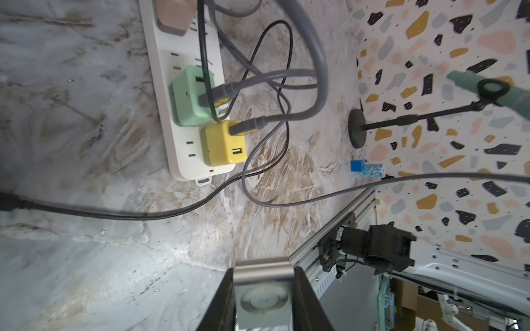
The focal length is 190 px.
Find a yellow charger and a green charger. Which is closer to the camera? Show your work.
Yellow charger: pixel (224, 143), depth ≈ 17.8 cm
Green charger: pixel (192, 100), depth ≈ 15.6 cm
Compare the depths: 15.6 < 17.8
Closer to the camera: green charger
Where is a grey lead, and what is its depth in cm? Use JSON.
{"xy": [322, 63], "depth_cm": 7.4}
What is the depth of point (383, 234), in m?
0.402
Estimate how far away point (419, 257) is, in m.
0.371
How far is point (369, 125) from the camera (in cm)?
56.7
